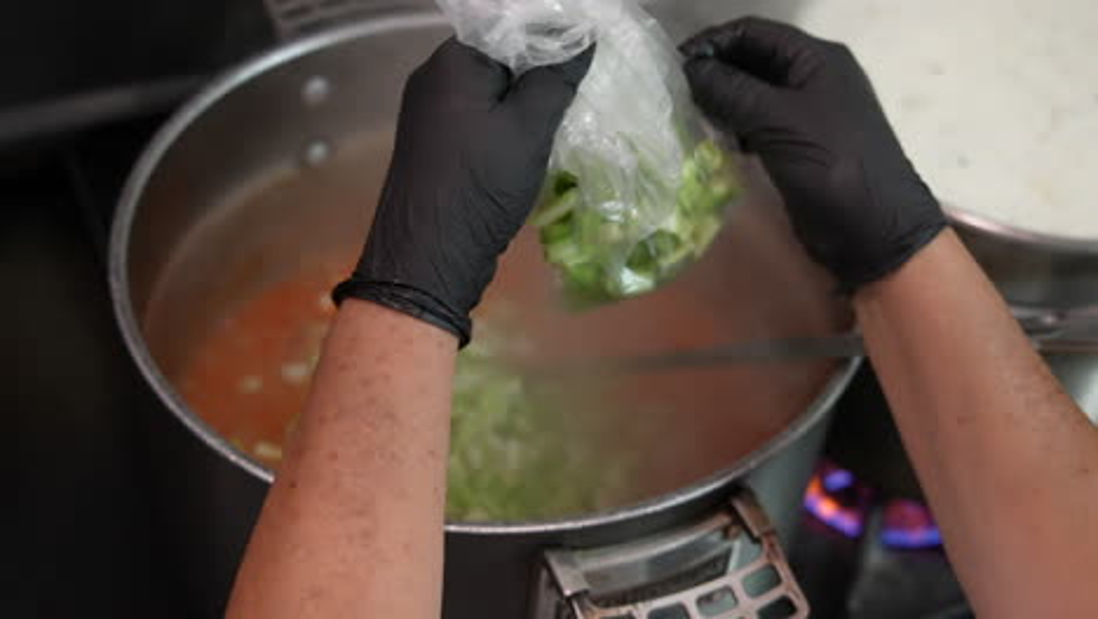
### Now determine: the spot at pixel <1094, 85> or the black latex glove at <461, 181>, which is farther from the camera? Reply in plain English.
For the spot at pixel <1094, 85> versus the black latex glove at <461, 181>, the deeper object is the spot at pixel <1094, 85>.

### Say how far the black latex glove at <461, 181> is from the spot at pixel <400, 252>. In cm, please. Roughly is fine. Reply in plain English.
A string stretched from the black latex glove at <461, 181> to the spot at pixel <400, 252> would measure 5 cm.

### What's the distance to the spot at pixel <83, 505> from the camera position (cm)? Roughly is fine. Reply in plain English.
The distance from the camera to the spot at pixel <83, 505> is 125 cm.

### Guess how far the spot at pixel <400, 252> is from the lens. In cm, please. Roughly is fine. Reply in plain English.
The depth of the spot at pixel <400, 252> is 85 cm.

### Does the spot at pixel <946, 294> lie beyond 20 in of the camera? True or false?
true

